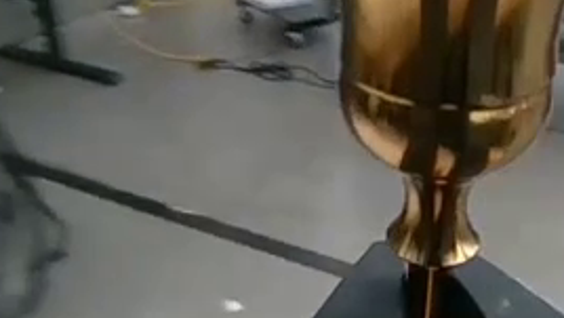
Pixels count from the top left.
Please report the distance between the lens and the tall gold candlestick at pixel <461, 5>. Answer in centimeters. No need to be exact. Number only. 7
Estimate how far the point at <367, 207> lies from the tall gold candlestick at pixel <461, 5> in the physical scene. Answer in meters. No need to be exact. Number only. 2.23
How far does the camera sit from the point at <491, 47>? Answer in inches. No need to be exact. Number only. 3
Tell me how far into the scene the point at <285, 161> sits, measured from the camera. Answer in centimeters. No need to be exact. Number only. 255
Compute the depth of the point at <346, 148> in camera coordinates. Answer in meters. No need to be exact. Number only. 2.63
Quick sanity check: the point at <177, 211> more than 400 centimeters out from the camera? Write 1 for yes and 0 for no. 0
